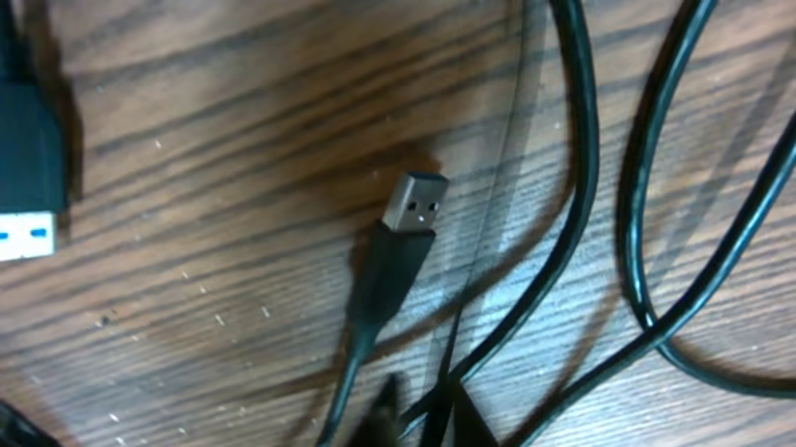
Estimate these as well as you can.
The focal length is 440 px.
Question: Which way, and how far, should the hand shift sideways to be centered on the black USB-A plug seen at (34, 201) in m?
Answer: Left: 0.082 metres.

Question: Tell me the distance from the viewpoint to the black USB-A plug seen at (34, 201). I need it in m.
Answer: 0.090 metres.

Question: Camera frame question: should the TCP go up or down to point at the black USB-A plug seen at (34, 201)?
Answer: Up.

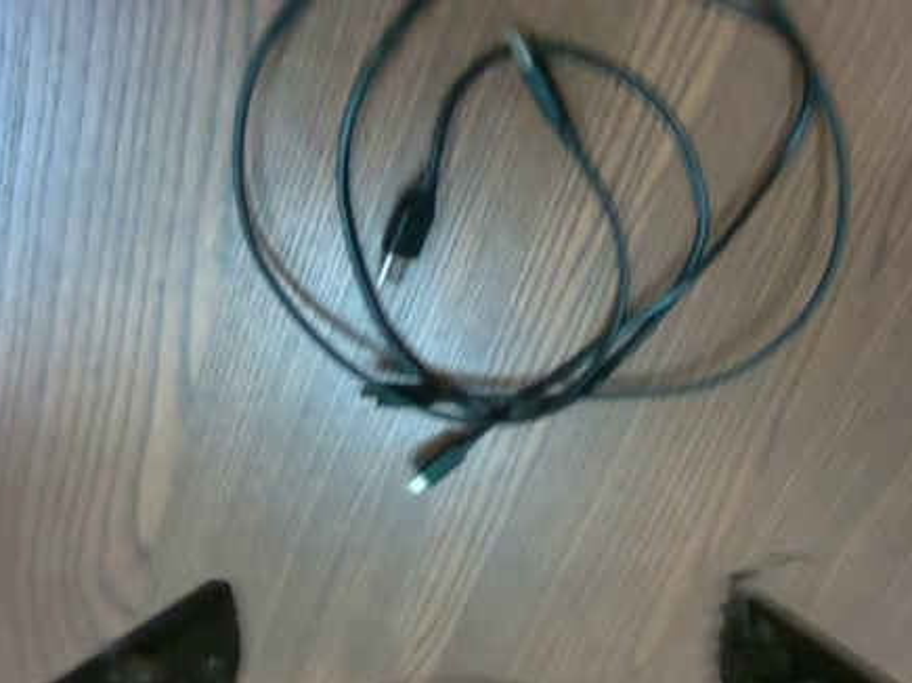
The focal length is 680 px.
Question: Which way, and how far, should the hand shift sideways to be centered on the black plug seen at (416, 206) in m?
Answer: Left: 0.029 metres.

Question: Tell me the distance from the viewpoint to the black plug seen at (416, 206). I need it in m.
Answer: 0.283 metres.

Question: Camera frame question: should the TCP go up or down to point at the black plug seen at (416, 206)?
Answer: Up.

